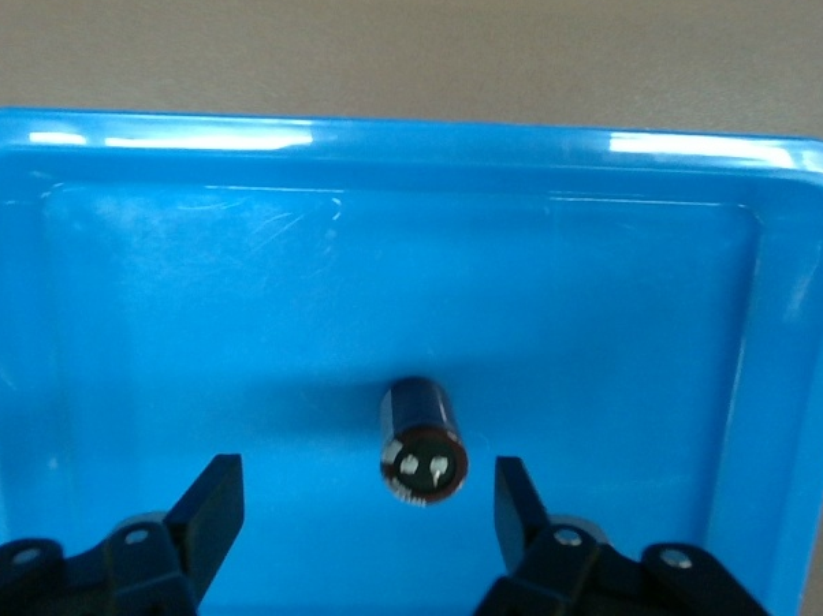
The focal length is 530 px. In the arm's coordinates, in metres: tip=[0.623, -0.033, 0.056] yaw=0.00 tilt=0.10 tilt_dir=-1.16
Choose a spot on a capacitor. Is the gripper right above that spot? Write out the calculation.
Capacitor: pixel (425, 462)
Where the gripper would land: (370, 413)
Offset right in the picture ≈ 0.019 m
Offset up in the picture ≈ 0.004 m
Picture right, in the arm's axes = (cos(yaw), sin(yaw)) = (cos(0.00), sin(0.00)) = (1.000, 0.000)
Picture up, in the arm's axes = (-sin(yaw), cos(yaw)) = (0.000, 1.000)
Move = offset right × picture right + offset up × picture up = 0.019 × (1.000, 0.000) + 0.004 × (0.000, 1.000) = (0.019, 0.004) m
New position = tip + move = (0.623, -0.033) + (0.019, 0.004) = (0.642, -0.029) m
Distance to move = √(0.019² + 0.004²) = 0.019 m
Lined up (within 0.02 m)? 0.019 < 0.02, so yes
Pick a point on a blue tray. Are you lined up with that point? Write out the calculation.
Blue tray: pixel (187, 288)
Where the gripper would land: (370, 413)
Offset right in the picture ≈ -0.071 m
Offset up in the picture ≈ 0.056 m
Picture right, in the arm's axes = (cos(yaw), sin(yaw)) = (cos(0.00), sin(0.00)) = (1.000, 0.000)
Picture up, in the arm's axes = (-sin(yaw), cos(yaw)) = (0.000, 1.000)
Move = offset right × picture right + offset up × picture up = -0.071 × (1.000, 0.000) + 0.056 × (0.000, 1.000) = (-0.071, 0.056) m
New position = tip + move = (0.623, -0.033) + (-0.071, 0.056) = (0.552, 0.023) m
Distance to move = √((-0.071)² + 0.056²) = 0.090 m
Lined up (within 0.02 m)? 0.090 ≥ 0.02, so no
